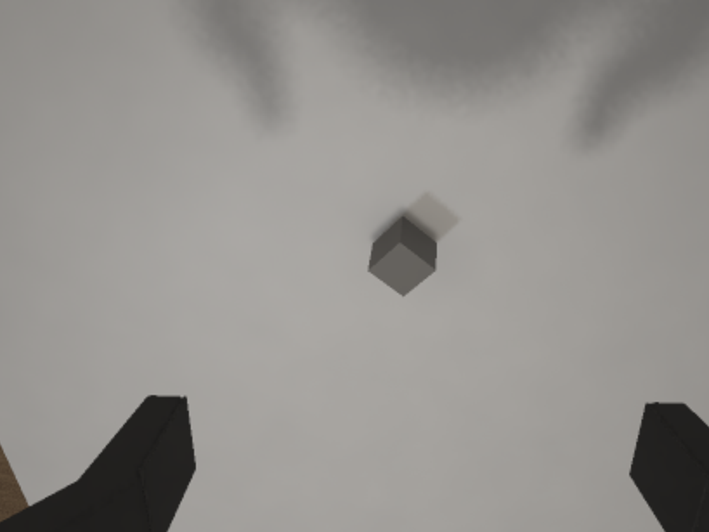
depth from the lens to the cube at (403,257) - 22.7 cm
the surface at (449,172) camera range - 22.4 cm
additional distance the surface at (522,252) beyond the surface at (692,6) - 6.5 cm
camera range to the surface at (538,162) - 21.6 cm
